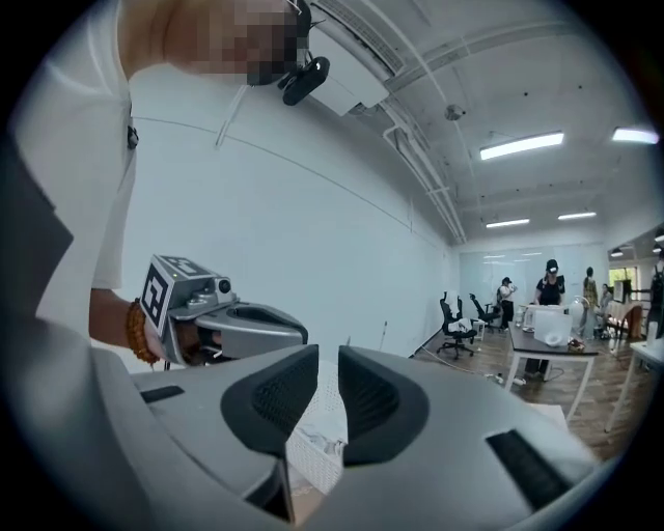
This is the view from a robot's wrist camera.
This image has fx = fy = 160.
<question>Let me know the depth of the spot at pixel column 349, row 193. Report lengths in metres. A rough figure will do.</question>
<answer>1.5 meters</answer>
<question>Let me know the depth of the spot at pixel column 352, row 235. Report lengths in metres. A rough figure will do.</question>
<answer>1.4 meters</answer>
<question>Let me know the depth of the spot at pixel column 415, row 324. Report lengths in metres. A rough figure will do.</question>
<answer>2.1 meters</answer>
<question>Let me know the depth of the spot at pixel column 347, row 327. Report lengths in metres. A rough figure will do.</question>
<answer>1.3 meters</answer>
